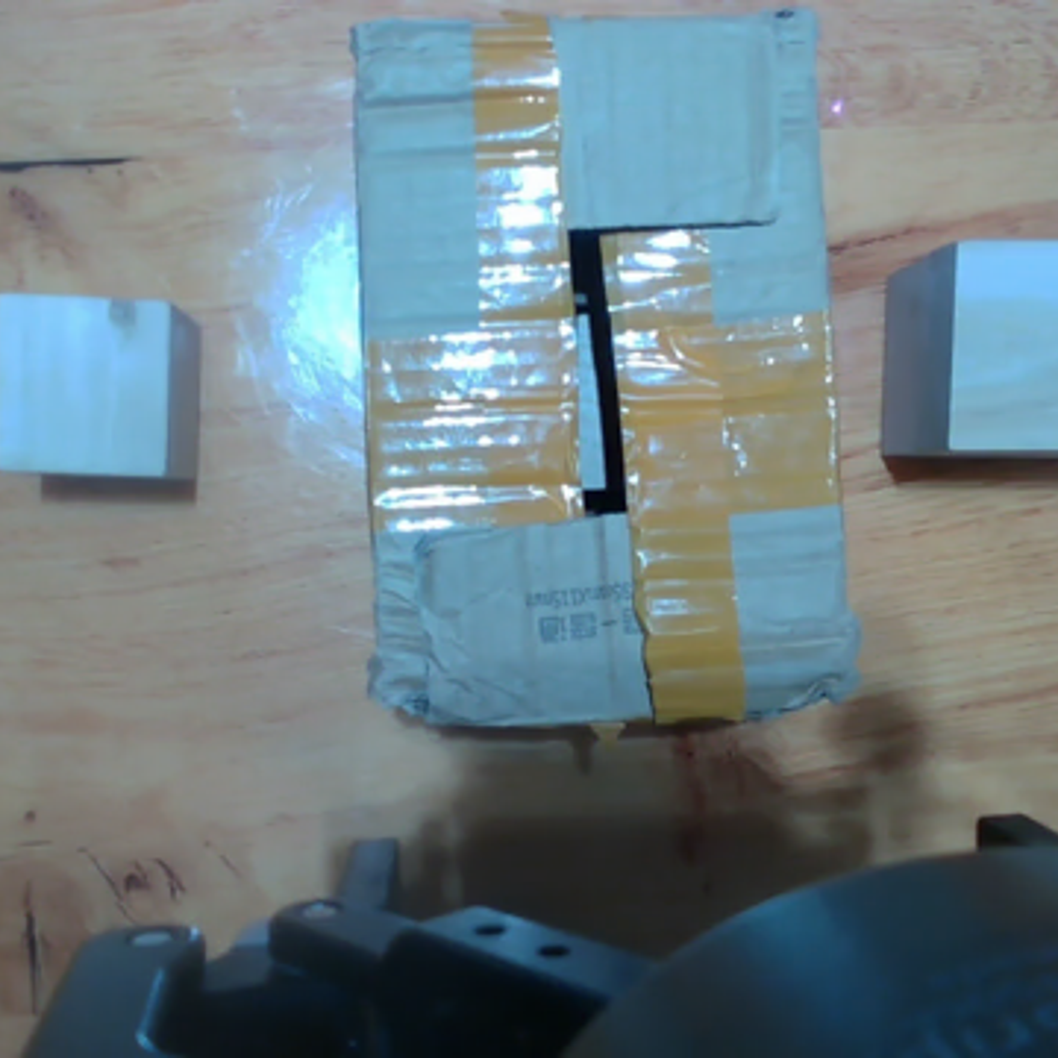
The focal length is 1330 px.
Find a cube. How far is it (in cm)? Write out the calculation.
Pixel: (1027, 321)
Edges: (1028, 242), (1028, 454)
Apparent size = 454 - 242 = 212 px
True size: about 5.8 cm
Depth = focal length * true size / apparent size = 1330 * 5.8 / 212 = 36.4 cm
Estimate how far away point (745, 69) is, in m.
0.310
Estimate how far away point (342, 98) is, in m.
0.423
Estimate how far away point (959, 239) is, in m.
0.423
